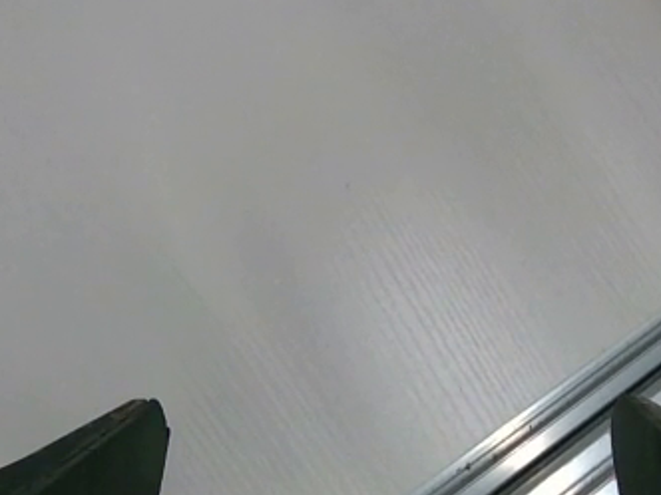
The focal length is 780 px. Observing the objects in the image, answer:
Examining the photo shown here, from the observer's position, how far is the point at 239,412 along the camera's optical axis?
0.316 m

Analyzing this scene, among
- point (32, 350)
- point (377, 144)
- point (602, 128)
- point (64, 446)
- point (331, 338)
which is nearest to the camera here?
point (64, 446)

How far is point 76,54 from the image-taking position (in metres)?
0.336

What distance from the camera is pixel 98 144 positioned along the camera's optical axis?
33.0cm

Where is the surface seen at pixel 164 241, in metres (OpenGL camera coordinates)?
(-0.068, 0.002, -0.326)

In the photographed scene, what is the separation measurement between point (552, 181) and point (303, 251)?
0.125m

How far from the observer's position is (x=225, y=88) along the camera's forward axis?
34.5cm

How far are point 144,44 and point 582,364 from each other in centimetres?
23.9

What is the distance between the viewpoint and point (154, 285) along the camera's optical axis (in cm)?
32.1

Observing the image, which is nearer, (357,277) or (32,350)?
(32,350)

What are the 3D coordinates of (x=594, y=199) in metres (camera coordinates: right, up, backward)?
(0.127, 0.023, -0.368)

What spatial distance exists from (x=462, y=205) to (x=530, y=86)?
2.80 inches

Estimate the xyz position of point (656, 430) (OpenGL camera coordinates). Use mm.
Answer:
(53, -29, -120)

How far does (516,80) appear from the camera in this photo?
37.4 cm

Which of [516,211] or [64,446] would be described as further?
[516,211]

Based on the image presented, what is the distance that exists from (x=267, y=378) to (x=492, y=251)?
11.7 cm

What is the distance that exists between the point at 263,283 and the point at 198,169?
55mm

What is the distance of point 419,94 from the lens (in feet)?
1.188

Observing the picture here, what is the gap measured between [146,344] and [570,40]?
9.76 inches

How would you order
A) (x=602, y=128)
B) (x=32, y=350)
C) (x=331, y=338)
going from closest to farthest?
(x=32, y=350) < (x=331, y=338) < (x=602, y=128)

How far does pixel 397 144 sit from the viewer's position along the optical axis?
35.5 cm

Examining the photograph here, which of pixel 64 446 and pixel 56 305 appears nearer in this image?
pixel 64 446

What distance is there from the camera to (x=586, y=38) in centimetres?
38.6
